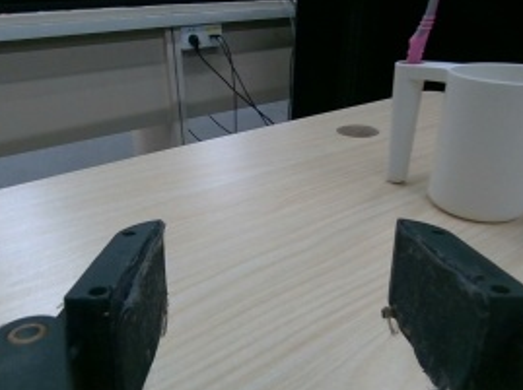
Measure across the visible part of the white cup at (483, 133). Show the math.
True span ≈ 11.7 cm
Edge pixels: (478, 220), (488, 63)
Span in pixels = √((488 − 478)² + (220 − 63)²) = 157 px
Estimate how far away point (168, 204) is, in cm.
34.0
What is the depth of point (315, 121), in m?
0.53
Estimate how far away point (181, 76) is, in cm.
155.8
